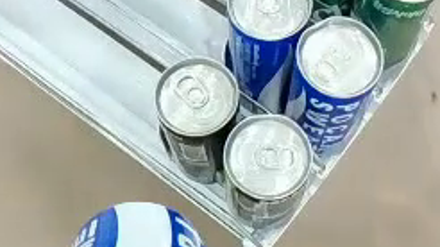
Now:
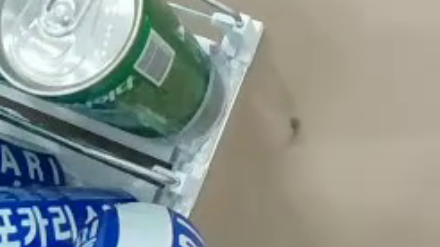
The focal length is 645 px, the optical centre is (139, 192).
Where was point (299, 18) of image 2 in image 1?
out of view
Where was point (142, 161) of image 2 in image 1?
hidden
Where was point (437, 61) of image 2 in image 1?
out of view
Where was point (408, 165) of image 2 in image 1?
out of view
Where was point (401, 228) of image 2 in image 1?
out of view
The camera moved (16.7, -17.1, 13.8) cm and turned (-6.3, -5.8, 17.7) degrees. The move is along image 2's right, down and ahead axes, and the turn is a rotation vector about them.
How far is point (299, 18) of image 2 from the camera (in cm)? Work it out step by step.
Same point in image 1: out of view, so can't triangulate
Depth ≈ 30.8 cm
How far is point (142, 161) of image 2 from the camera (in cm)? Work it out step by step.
Same point in image 1: hidden, so can't triangulate
Depth ≈ 32.1 cm
